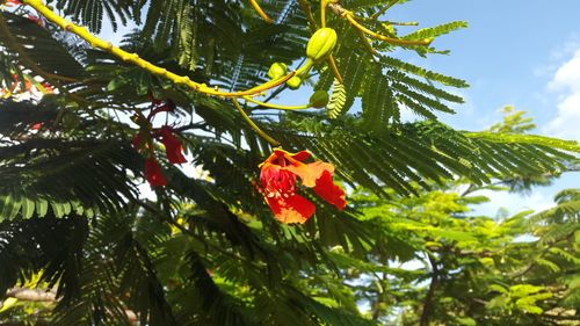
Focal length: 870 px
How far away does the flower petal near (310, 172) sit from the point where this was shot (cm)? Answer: 77.4
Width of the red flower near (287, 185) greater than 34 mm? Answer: yes
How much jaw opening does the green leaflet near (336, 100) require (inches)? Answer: 0.6
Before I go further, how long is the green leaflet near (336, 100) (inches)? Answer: 1.3
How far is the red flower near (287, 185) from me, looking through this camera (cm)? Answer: 78.6
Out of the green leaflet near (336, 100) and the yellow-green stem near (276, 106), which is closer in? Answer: yellow-green stem
